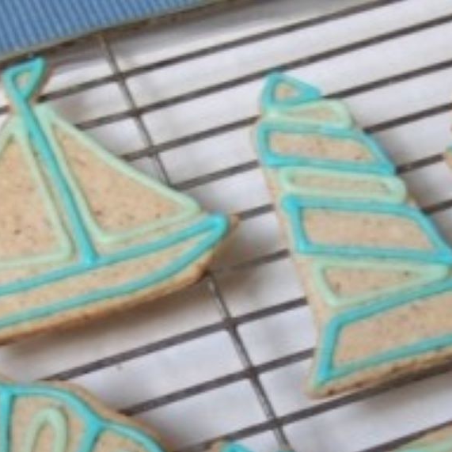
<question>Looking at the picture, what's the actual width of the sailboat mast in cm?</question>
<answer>I'd put it at 0.4 cm.</answer>
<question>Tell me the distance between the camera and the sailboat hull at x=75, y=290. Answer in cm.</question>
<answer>The sailboat hull at x=75, y=290 sits about 40.7 cm away.</answer>
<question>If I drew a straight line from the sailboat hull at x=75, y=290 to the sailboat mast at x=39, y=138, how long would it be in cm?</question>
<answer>Just about 4.3 cm.</answer>
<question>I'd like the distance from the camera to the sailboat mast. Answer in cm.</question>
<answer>Close to 42.8 cm.</answer>
